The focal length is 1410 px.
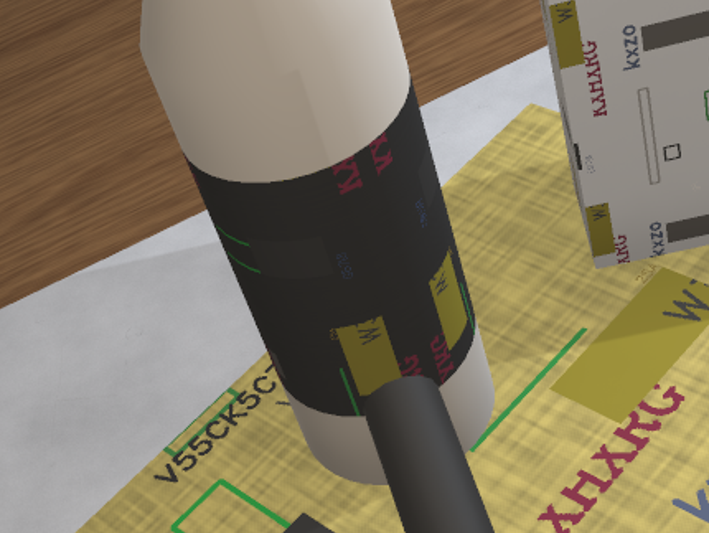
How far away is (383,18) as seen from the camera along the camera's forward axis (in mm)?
412

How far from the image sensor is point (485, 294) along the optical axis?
0.578 meters

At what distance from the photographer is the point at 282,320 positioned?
0.468 m

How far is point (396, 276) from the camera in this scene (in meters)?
0.455

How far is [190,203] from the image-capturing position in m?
1.698

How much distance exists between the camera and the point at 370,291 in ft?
1.486

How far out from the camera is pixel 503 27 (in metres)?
1.798
